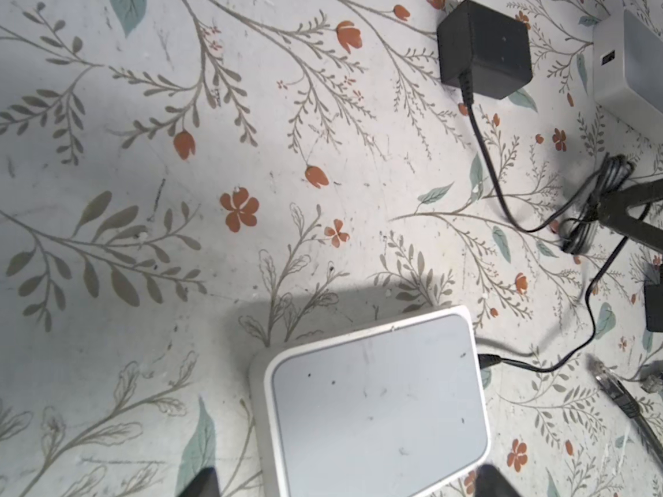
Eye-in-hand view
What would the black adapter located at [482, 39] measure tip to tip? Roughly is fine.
~6 centimeters
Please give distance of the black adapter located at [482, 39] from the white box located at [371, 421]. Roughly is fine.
~19 centimeters
